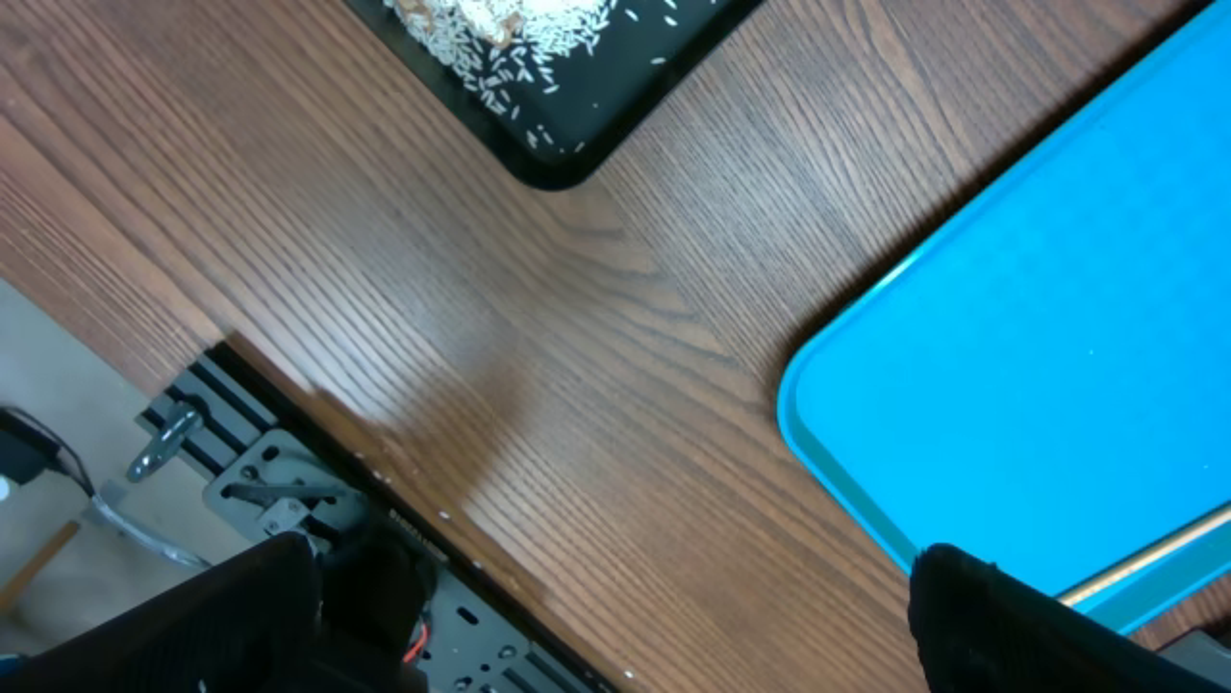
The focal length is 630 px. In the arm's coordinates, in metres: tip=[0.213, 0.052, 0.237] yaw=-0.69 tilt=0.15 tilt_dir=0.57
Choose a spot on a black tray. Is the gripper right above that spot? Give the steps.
Black tray: at (612, 85)
Going straight down, the gripper lands at: (597, 264)
Offset right in the image ≈ 0.008 m
Offset up in the image ≈ 0.089 m
Image right, in the arm's axes = (cos(yaw), sin(yaw)) = (cos(-0.69), sin(-0.69)) = (0.771, -0.637)
Image up, in the arm's axes = (-sin(yaw), cos(yaw)) = (0.637, 0.771)
Move = offset right * image right + offset up * image up = 0.008 * (0.771, -0.637) + 0.089 * (0.637, 0.771) = (0.063, 0.064) m
New position = tip + move = (0.213, 0.052) + (0.063, 0.064) = (0.276, 0.116) m
Length of the move = sqrt(0.063^2 + 0.064^2) = 0.090 m
Lined up (within 0.02 m)? 0.090 >= 0.02, so no
